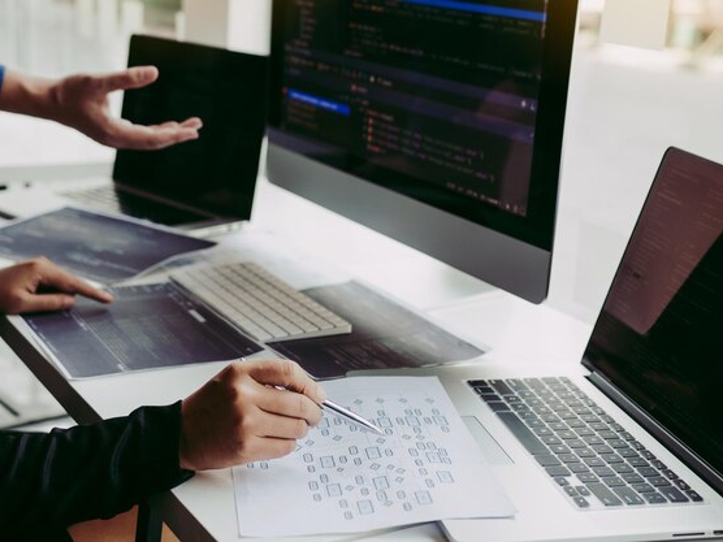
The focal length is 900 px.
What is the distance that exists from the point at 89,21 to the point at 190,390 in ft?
6.78

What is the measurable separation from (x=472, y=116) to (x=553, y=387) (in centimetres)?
39

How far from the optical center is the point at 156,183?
1852mm

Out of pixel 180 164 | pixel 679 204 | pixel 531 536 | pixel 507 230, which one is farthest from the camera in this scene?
pixel 180 164

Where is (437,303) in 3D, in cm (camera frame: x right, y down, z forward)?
(12, 5, 140)

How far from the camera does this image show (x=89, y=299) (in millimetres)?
1285

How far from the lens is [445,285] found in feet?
4.85

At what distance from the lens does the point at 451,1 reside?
123 centimetres

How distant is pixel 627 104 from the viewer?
1.35 metres

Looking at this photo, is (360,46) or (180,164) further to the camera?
(180,164)

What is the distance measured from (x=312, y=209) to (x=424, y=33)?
69cm

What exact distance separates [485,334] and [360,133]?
396 millimetres

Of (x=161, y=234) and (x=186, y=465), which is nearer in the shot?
(x=186, y=465)

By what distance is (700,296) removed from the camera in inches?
36.1

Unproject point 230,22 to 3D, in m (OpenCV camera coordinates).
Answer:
(-0.33, -0.62, 2.25)

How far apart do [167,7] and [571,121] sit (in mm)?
1637

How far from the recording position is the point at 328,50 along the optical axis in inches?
58.5

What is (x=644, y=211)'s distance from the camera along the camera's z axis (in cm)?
102

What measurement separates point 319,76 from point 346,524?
36.7 inches

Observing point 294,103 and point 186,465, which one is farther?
point 294,103

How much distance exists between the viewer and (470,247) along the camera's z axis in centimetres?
124

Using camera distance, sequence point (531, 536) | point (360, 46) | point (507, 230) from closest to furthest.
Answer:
point (531, 536) < point (507, 230) < point (360, 46)

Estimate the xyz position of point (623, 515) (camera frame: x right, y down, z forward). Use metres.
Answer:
(0.24, 0.22, 0.81)
